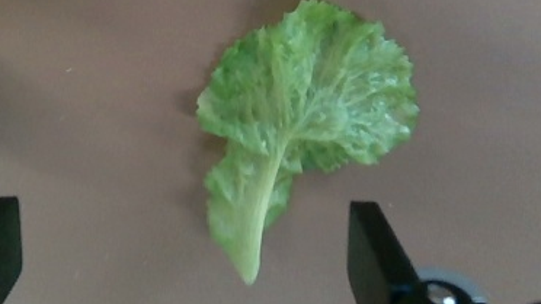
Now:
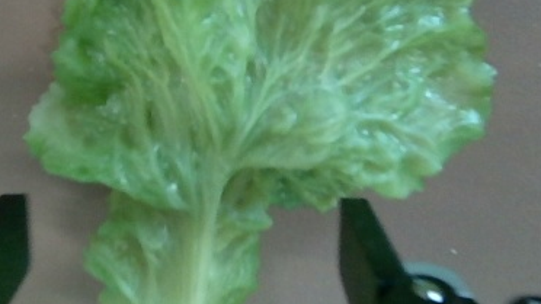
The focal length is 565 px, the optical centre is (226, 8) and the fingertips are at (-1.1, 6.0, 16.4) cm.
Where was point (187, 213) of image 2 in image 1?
[267, 157]
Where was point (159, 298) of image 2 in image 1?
[244, 201]
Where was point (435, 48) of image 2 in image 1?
[392, 94]
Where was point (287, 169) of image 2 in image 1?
[316, 142]
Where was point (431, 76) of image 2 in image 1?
[388, 107]
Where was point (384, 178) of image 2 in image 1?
[361, 152]
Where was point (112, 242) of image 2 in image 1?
[223, 168]
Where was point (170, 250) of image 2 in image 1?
[254, 176]
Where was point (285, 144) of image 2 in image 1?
[318, 129]
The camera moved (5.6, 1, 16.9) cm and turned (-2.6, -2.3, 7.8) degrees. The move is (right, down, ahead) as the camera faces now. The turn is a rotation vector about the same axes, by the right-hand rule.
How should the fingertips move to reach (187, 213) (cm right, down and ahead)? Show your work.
Same point in image 1: (267, 157)
Lens distortion: small
Corrected for the turn = (267, 157) rotated by (2.6, 2.3, -7.8) degrees = (307, 122)
Disparity in x = 307 - 187 = 120 px
Pixels from centre = 307 - 226 = 81 px
Depth = (focal length · move right - pixels from centre · move ahead) / disparity = (565 · 5.6 - 81 · 16.9) / 120 = (3164 - 1368.9) / 120 = 1795.1 / 120 = 15.0 cm
Right of the camera = (x - centre x) · depth / focal length = (187 - 226) · 15.0 / 565 = -1.0 cm
Down from the camera = (y - centre y) · depth / focal length = (213 - 8) · 15.0 / 565 = 5.4 cm
Offset = (right, down, depth) - fingertips = (-1.0, 5.4, 15.0) - (-1.1, 6.0, 16.4) = (0.1, -0.6, -1.4) cm
Would the fingertips close on that exact spot? yes
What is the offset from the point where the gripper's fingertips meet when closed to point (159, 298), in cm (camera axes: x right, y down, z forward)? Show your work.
Same point in image 1: (244, 201)
Lens distortion: small
Corrected for the turn = (244, 201) rotated by (2.6, 2.3, -7.8) degrees = (290, 168)
Disparity in x = 290 - 159 = 131 px
Pixels from centre = 290 - 226 = 64 px
Depth = (focal length · move right - pixels from centre · move ahead) / disparity = (565 · 5.6 - 64 · 16.9) / 131 = (3164 - 1081.6) / 131 = 2082.4 / 131 = 15.9 cm
Right of the camera = (x - centre x) · depth / focal length = (159 - 226) · 15.9 / 565 = -1.9 cm
Down from the camera = (y - centre y) · depth / focal length = (298 - 8) · 15.9 / 565 = 8.2 cm
Offset = (right, down, depth) - fingertips = (-1.9, 8.2, 15.9) - (-1.1, 6.0, 16.4) = (-0.8, 2.2, -0.5) cm
Would the fingertips close on that exact spot? no
